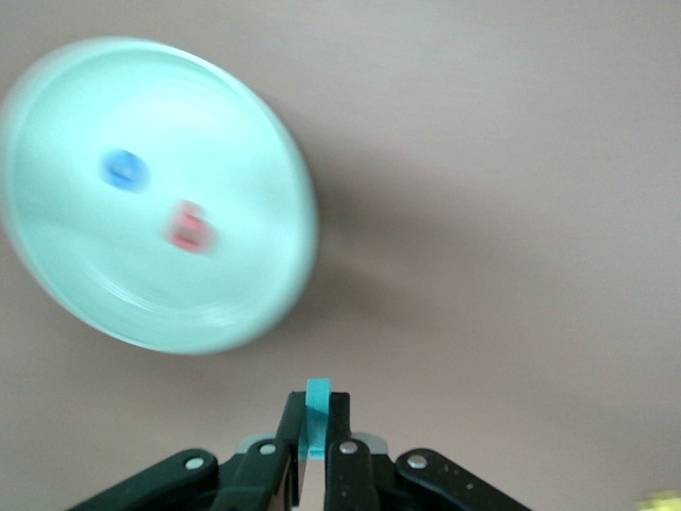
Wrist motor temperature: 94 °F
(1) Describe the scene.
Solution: A round, pale turquoise dish sits on a plain greyish surface, with one small blue item and one small red item in it. A black gripper reaches in from the bottom edge with a strip of light blue between its fingers. Something yellow is just visible in the bottom right corner.
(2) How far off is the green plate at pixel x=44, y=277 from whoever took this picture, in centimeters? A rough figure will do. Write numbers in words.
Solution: Twenty-eight centimetres.
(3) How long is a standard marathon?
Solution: About 42.2 kilometres
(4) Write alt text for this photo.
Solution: A robot gripper near a round mint-coloured dish holding a small blue item and a small red item.
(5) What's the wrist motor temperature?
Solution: The wrist motor temperature is 94 °F.
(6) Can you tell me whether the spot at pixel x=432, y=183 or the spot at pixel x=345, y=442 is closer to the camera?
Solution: The spot at pixel x=345, y=442.
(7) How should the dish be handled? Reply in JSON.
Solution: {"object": "round dish", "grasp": "pinch the rim", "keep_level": true, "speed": "slow", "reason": "loose items inside could slide out"}
